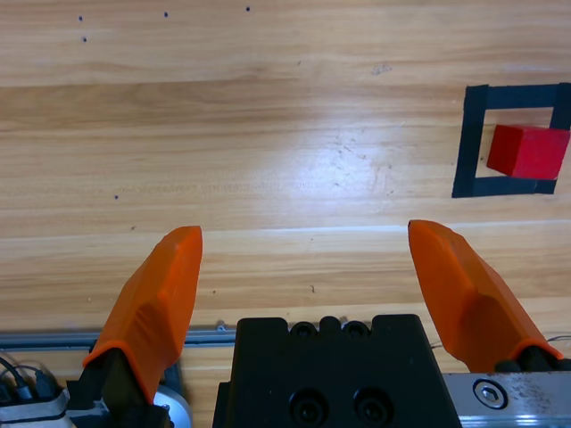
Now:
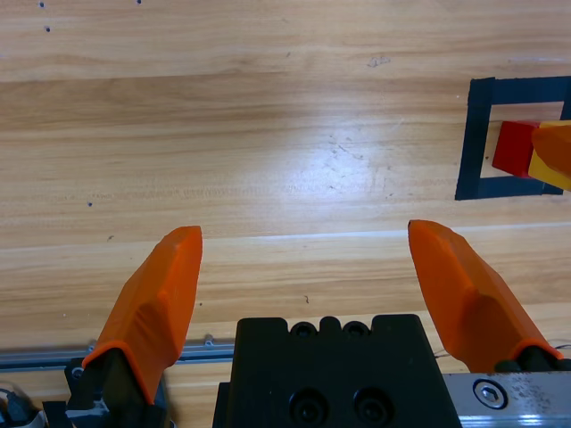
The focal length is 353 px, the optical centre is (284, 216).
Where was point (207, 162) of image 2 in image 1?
[223, 160]
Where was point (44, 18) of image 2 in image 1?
[81, 29]
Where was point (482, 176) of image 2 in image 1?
[477, 175]
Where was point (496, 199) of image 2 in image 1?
[490, 197]
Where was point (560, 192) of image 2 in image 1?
[551, 191]
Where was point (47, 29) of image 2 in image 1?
[84, 40]
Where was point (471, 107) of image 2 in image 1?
[467, 111]
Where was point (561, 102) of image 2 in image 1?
[551, 108]
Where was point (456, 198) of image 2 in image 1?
[453, 196]
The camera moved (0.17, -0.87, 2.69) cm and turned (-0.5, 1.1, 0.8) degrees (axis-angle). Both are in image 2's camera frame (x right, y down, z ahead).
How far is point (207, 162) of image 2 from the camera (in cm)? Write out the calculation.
Same point in image 1: (223, 160)
Lens distortion: small
Corrected for the turn = (223, 160) rotated by (0.5, -1.1, -0.8) degrees = (215, 158)
Parallax in x = 215 - 207 = 8 px, too small to triangulate
Depth ≈ 29.7 cm
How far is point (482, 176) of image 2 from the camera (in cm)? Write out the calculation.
Same point in image 1: (477, 175)
Lens distortion: small
Corrected for the turn = (477, 175) rotated by (0.5, -1.1, -0.8) degrees = (468, 170)
Parallax in x = 468 - 482 = -14 px
Pixels from centre = 468 - 284 = 184 px
Depth = (focal length · move right - pixels from centre · move ahead) / parallax = (353 · 0.17 - 184 · 2.69) / (-14) = (60.01 - 494.96) / (-14) = -434.95 / (-14) = 31.1 cm
